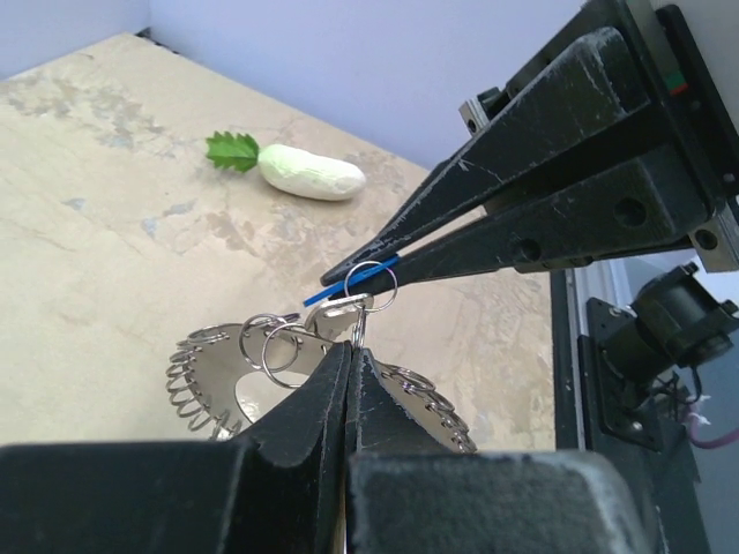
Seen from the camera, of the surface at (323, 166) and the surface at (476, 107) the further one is the surface at (323, 166).
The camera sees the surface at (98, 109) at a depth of 53 cm.
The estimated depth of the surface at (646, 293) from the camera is 45 cm.
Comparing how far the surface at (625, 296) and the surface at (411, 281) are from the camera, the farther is the surface at (625, 296).
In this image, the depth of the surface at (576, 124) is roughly 11 cm.
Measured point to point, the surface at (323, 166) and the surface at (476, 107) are 36 cm apart.
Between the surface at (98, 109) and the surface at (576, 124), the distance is 59 cm.
